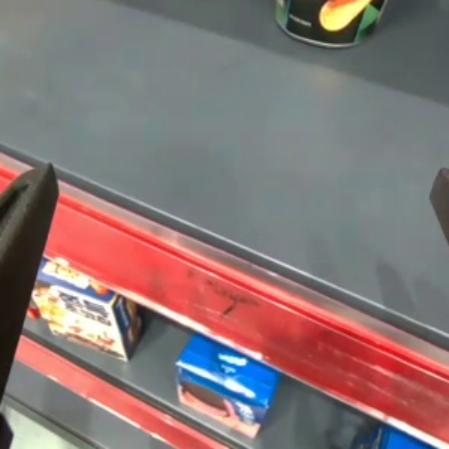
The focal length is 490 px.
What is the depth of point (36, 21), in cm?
33.3
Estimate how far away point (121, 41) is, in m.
0.325
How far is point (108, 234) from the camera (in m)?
0.258
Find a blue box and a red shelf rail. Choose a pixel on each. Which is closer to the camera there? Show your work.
Blue box: pixel (226, 383), depth ~ 43.0 cm
Red shelf rail: pixel (383, 370), depth ~ 23.2 cm
Depths: 23.2 < 43.0
Closer: red shelf rail
